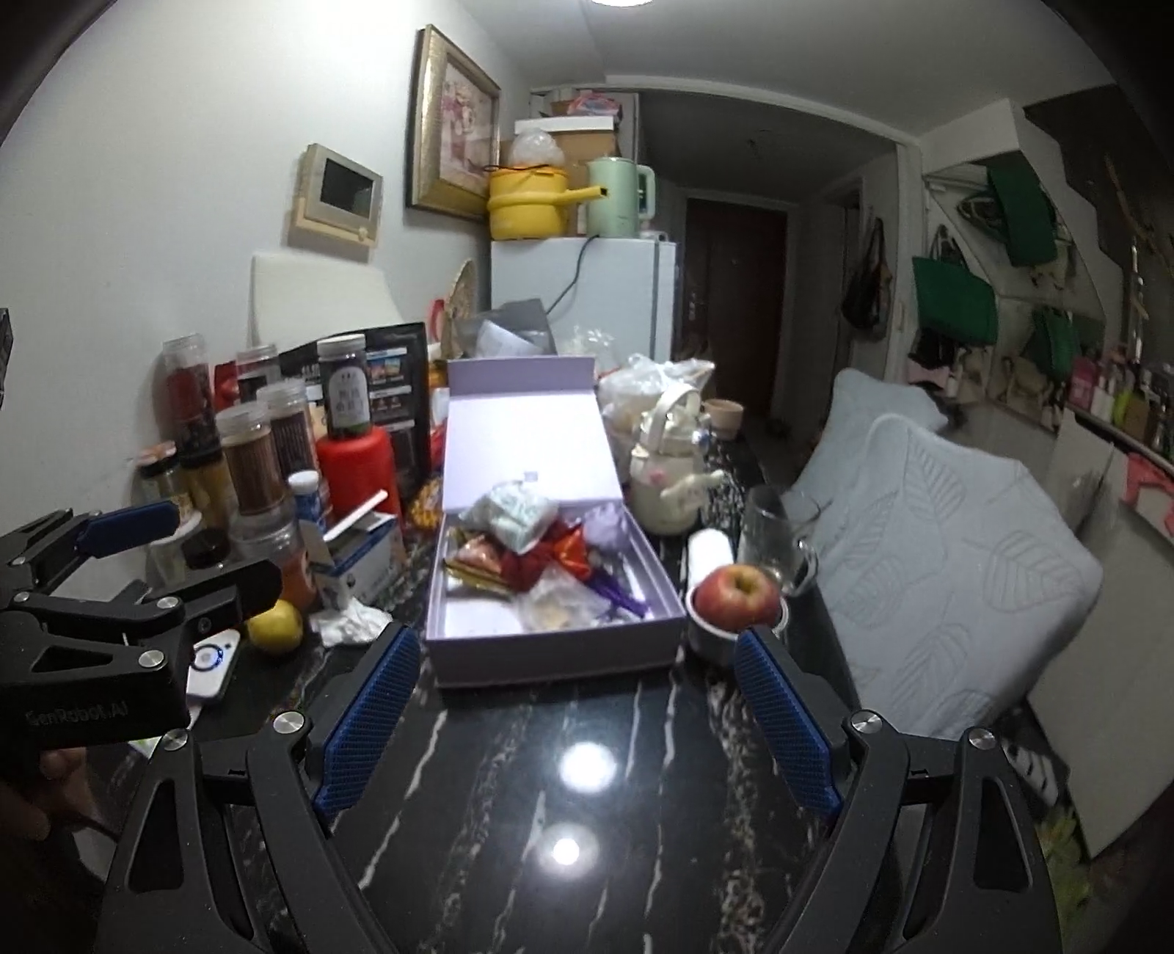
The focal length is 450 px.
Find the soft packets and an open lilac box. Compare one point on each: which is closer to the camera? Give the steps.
Soft packets: pixel (513, 517), depth ≈ 47.9 cm
Open lilac box: pixel (547, 646), depth ≈ 36.0 cm
Depths: 36.0 < 47.9
Closer: open lilac box
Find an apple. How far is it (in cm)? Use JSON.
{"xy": [736, 596], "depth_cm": 36.2}
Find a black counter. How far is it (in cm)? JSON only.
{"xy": [587, 843], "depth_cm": 24.0}
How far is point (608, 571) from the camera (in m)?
0.480
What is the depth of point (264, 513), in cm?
37.7
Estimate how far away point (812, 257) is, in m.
2.865
